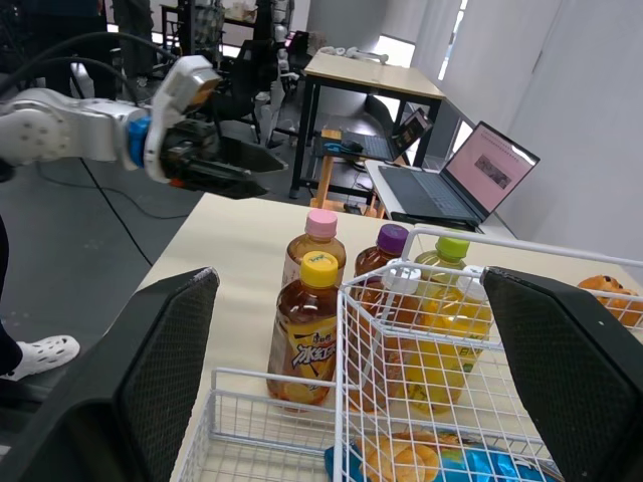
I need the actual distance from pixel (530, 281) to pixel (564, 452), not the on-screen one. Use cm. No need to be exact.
3cm.

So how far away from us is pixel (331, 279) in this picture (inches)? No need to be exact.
13in.

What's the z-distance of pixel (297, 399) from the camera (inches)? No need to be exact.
15in.

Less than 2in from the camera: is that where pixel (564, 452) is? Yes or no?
No.

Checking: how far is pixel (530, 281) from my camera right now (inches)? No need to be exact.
3in.

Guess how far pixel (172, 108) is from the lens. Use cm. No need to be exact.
35cm.

